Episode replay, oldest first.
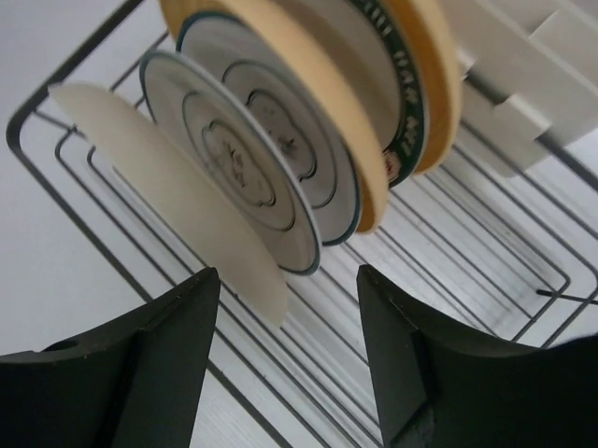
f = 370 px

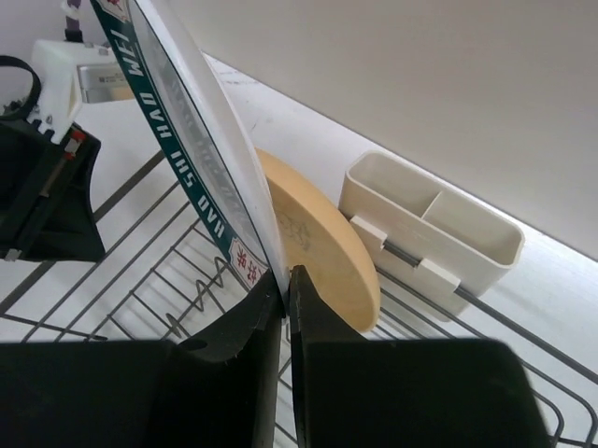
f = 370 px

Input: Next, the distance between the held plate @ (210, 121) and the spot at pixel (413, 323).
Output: In the real scene, the held plate @ (210, 121) and the spot at pixel (413, 323) are separated by 316 millimeters, point to point.
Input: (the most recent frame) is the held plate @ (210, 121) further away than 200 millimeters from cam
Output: No.
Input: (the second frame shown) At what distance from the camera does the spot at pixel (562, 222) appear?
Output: The spot at pixel (562, 222) is at a depth of 361 millimeters.
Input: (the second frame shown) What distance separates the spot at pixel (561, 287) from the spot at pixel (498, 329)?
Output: Between the spot at pixel (561, 287) and the spot at pixel (498, 329), the distance is 80 millimeters.
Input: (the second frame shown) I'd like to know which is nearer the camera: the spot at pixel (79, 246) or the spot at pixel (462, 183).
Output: Between the spot at pixel (79, 246) and the spot at pixel (462, 183), the one closer to the camera is the spot at pixel (79, 246).
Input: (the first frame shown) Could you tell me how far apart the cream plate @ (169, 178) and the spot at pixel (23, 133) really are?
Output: Between the cream plate @ (169, 178) and the spot at pixel (23, 133), the distance is 310 millimeters.
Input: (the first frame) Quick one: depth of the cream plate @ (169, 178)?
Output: The photo places the cream plate @ (169, 178) at a depth of 182 millimeters.
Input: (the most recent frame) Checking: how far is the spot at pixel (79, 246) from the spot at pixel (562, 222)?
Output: The spot at pixel (79, 246) and the spot at pixel (562, 222) sit about 443 millimeters from each other.
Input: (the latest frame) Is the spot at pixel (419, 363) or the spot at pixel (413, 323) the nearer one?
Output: Between the spot at pixel (413, 323) and the spot at pixel (419, 363), the nearer to the camera turns out to be the spot at pixel (419, 363).
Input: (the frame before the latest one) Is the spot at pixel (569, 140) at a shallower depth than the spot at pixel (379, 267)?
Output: Yes.
